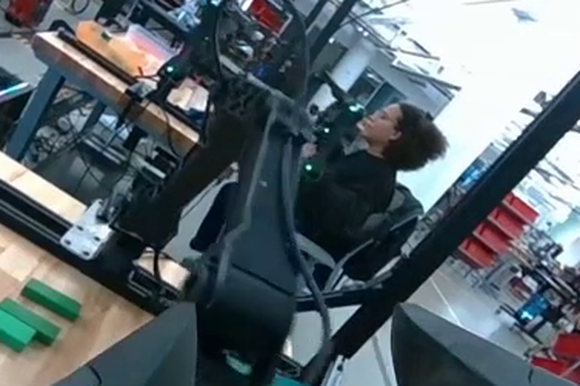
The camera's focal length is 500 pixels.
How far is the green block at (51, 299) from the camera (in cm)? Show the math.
Actual size ≈ 7.4 cm
Opposite edges: (26, 285), (79, 314)
Size in pixels = √((79 - 26)² + (314 - 285)²) = 60 px
Depth = focal length · actual size / size in pixels = 500 · 7.4 / 60 = 61.7 cm
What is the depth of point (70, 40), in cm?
168.6
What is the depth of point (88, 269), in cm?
73.1
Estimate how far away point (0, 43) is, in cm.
366.7
